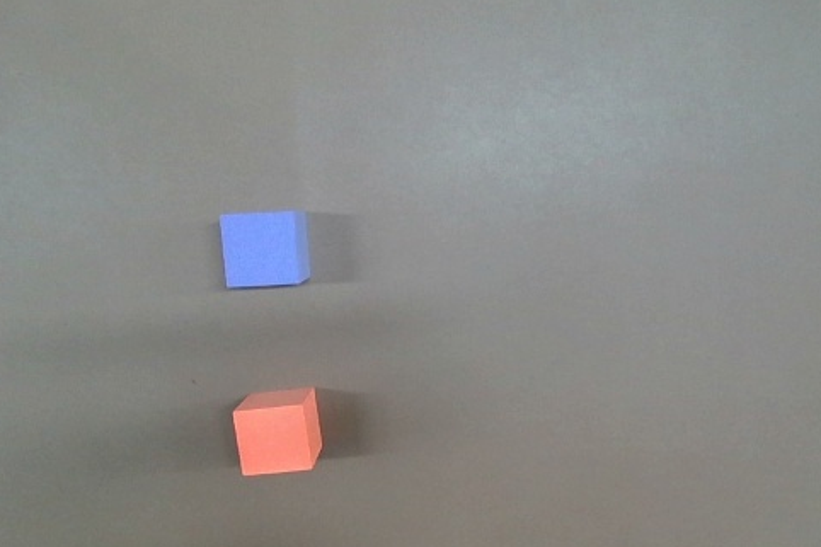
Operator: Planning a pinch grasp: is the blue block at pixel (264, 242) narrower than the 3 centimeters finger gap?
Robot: no
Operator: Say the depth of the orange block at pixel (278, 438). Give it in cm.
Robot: 57.5 centimeters, roughly.
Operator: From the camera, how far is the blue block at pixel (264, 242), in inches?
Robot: Its depth is about 21.3 inches.
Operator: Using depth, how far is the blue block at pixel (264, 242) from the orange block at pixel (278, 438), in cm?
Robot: It comes to 16.9 centimeters.
